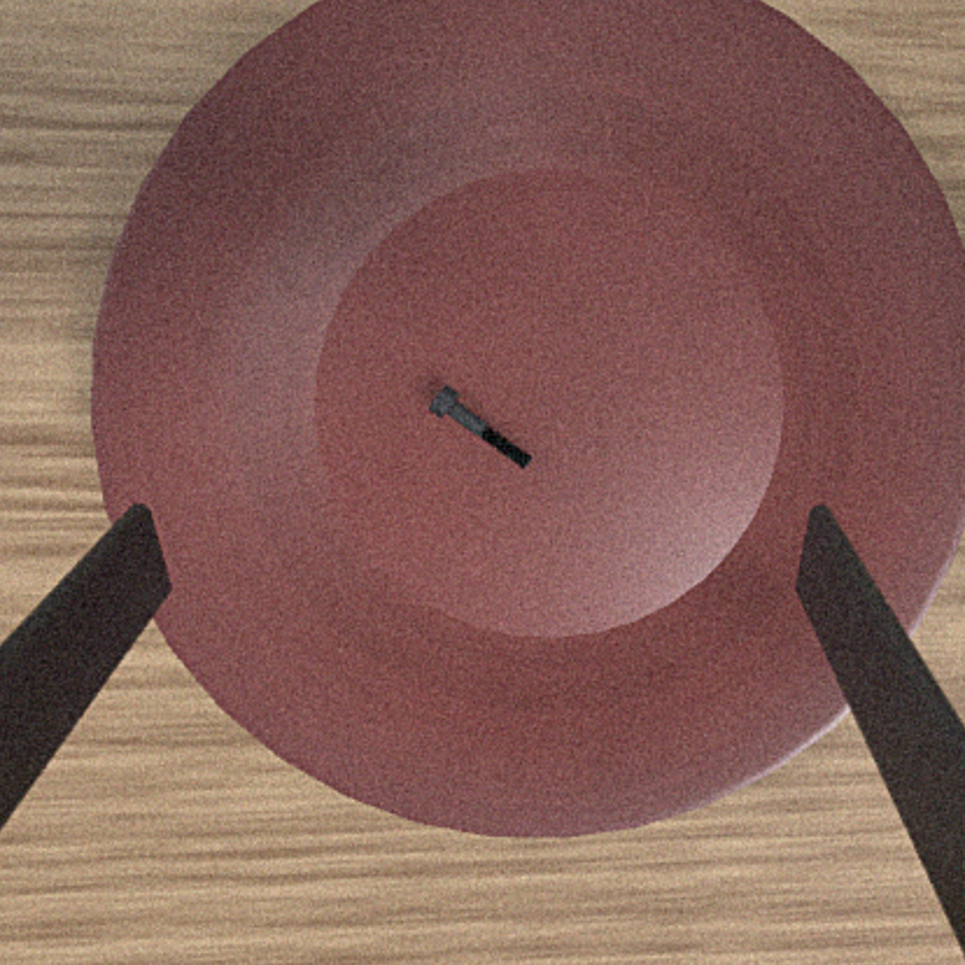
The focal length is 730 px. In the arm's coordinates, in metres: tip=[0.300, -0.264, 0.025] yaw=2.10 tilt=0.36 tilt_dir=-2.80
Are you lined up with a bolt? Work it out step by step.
Bolt: pixel (476, 425)
Spot straight below the gripper: (491, 451)
Offset right in the picture ≈ -0.004 m
Offset up in the picture ≈ 0.008 m
Picture right, in the arm's axes = (cos(yaw), sin(yaw)) = (cos(2.10), sin(2.10)) = (-0.505, 0.863)
Picture up, in the arm's axes = (-sin(yaw), cos(yaw)) = (-0.863, -0.505)
Move = offset right × picture right + offset up × picture up = -0.004 × (-0.505, 0.863) + 0.008 × (-0.863, -0.505) = (-0.005, -0.007) m
New position = tip + move = (0.300, -0.264) + (-0.005, -0.007) = (0.295, -0.271) m
Distance to move = √((-0.005)² + (-0.007)²) = 0.009 m
Lined up (within 0.02 m)? 0.009 < 0.02, so yes
